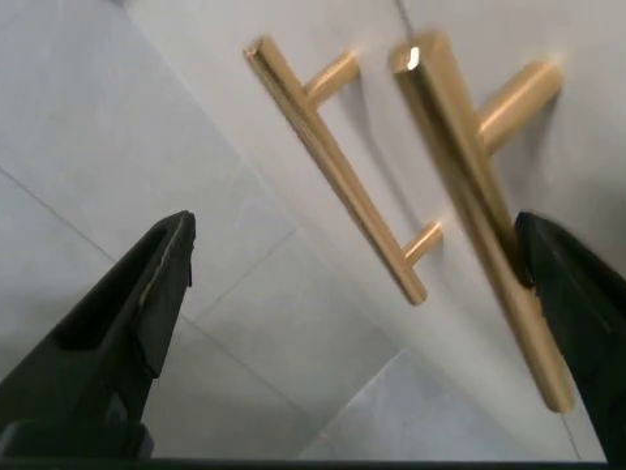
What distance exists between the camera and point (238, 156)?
1.860 feet

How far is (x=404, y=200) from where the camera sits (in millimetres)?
231

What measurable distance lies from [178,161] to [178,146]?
1.8 cm

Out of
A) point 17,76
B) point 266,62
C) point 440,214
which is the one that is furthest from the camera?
point 17,76

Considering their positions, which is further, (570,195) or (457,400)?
(457,400)

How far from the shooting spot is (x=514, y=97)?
0.107 meters

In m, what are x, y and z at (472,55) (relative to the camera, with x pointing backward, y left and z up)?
(-0.120, -0.046, 0.051)

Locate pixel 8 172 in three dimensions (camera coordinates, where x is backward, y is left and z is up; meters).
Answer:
(-0.467, 0.328, 0.067)

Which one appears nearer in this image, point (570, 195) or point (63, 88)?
point (570, 195)

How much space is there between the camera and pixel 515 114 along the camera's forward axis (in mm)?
107

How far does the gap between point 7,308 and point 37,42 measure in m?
0.305

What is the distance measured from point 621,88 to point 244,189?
0.519 metres

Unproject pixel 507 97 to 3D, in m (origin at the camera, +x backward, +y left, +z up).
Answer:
(-0.108, -0.050, 0.035)

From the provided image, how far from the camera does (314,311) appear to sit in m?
0.709

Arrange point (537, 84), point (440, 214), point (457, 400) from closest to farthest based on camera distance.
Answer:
point (537, 84), point (440, 214), point (457, 400)

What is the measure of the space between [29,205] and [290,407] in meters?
0.512

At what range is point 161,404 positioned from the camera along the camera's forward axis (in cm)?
64.5

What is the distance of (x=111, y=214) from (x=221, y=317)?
8.47 inches

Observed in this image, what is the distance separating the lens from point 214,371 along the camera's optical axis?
0.666 meters

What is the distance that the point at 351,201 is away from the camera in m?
0.185

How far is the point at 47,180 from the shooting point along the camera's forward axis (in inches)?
19.04

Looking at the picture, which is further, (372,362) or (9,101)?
(372,362)

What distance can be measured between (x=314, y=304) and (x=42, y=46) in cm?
49.2
